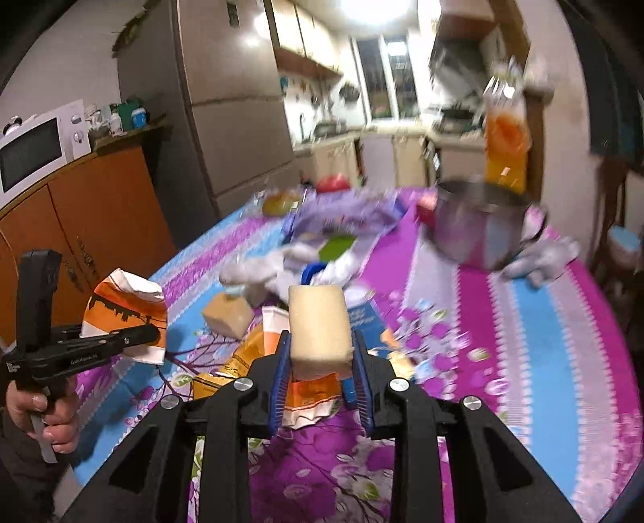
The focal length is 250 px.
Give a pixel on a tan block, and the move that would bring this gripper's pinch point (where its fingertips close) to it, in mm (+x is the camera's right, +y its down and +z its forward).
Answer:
[228, 313], offset (-97, 3, 112)

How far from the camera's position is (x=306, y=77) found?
2.305m

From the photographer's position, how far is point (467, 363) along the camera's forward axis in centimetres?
17.6

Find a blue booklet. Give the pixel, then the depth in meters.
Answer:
(364,318), 0.227 meters

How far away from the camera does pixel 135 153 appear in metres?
0.634

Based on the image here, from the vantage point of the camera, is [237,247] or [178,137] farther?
[178,137]

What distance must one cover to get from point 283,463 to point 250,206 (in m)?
0.638

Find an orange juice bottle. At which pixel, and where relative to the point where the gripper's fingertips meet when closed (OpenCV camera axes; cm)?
(505, 144), offset (31.4, -25.9, 16.2)

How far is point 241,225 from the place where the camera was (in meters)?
0.547

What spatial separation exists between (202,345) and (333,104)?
347.2cm

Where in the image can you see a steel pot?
[479,225]

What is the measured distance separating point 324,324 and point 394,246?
0.259 metres

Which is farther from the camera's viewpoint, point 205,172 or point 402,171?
point 402,171

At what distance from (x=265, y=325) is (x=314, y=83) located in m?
3.405

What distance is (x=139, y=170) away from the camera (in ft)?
2.204

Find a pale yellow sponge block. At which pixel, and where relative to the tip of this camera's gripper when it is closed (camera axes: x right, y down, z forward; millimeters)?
(319,325), offset (-2, -10, -2)

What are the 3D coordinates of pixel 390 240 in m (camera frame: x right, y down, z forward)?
(0.106, -0.052, 0.369)

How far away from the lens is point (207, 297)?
1.070 feet

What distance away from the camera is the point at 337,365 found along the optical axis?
0.118m

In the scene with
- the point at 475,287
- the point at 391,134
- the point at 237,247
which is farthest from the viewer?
the point at 391,134

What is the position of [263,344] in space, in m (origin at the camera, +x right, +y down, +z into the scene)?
(-0.049, 0.058, 0.196)

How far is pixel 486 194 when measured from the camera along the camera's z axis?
1.006 feet
